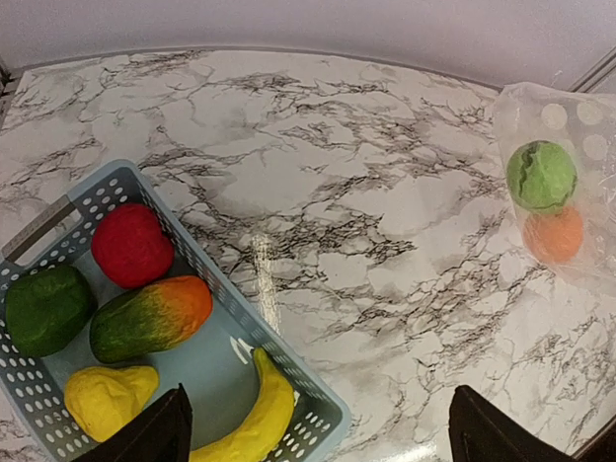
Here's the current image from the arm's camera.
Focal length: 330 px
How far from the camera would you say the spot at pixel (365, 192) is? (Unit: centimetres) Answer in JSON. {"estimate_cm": 40.1}
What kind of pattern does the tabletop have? White marble with dark veins
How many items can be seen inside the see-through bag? There are two items in the bag.
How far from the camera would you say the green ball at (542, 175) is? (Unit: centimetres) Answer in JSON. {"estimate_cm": 27.9}
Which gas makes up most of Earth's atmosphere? Nitrogen
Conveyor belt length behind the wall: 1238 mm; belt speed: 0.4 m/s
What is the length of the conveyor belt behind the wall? 1238 mm
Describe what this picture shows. A basket of colourful fruit-like items sits on a table, with a clear bag holding two more items off to the right and dark gripper fingers at the bottom edge.
